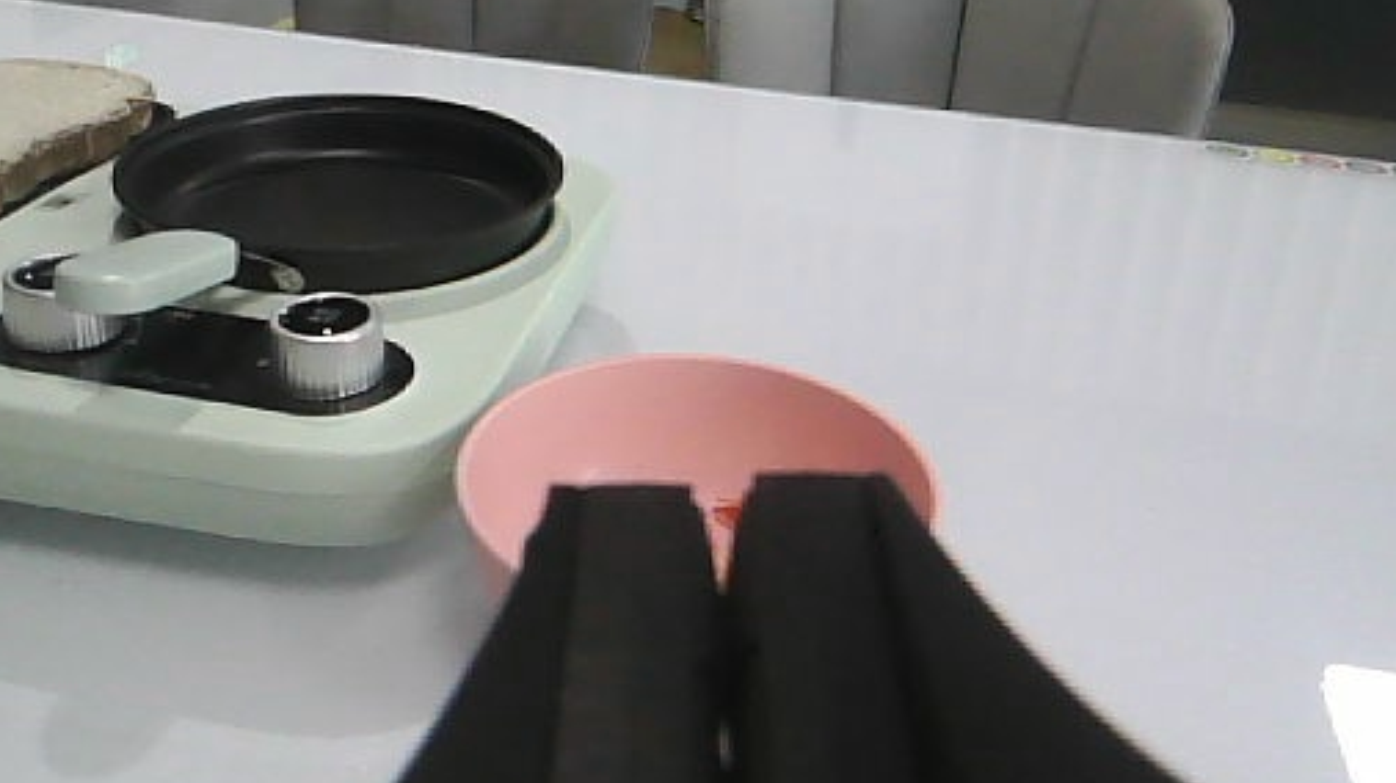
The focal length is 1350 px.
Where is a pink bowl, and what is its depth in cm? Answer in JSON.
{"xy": [702, 423], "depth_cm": 42.6}
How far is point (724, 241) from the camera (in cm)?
66.6
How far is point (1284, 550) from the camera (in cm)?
45.8
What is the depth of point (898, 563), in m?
0.096
